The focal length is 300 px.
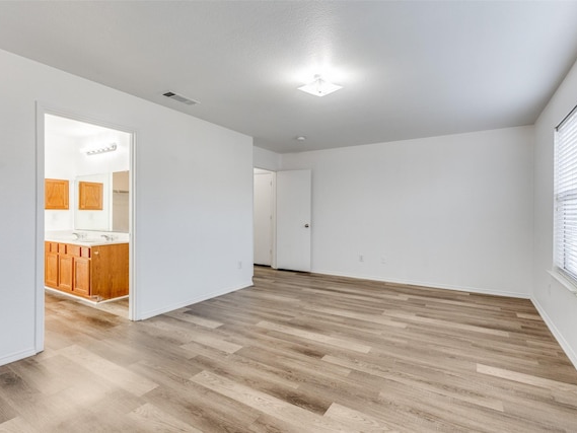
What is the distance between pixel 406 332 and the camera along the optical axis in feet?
10.2

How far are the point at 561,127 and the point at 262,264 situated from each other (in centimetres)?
574

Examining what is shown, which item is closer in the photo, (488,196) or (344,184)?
(488,196)

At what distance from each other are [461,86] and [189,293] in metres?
4.01

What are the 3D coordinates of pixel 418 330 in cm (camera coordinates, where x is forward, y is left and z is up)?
(316, -139, -121)

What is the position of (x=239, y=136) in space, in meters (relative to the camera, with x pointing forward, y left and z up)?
(4.86, 0.77, 1.29)

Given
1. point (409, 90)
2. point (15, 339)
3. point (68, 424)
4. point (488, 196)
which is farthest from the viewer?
point (488, 196)

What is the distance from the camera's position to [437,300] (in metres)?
4.21

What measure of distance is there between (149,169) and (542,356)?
4.32 meters

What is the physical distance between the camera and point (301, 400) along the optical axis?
200 centimetres

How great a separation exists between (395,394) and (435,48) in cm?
256

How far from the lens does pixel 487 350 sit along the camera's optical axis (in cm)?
266

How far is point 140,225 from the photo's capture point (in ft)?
11.4

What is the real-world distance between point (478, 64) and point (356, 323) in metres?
2.77

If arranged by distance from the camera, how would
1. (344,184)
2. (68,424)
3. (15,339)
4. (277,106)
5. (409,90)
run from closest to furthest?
(68,424) < (15,339) < (409,90) < (277,106) < (344,184)

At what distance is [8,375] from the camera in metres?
2.34

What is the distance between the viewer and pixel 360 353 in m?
2.64

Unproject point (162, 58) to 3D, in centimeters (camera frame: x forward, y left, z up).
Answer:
(254, 104, 132)

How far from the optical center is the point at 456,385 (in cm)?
212

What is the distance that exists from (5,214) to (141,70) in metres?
1.63

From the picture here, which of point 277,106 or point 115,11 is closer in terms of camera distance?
point 115,11

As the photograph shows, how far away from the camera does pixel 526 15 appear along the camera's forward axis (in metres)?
1.87

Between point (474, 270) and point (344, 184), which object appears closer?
point (474, 270)
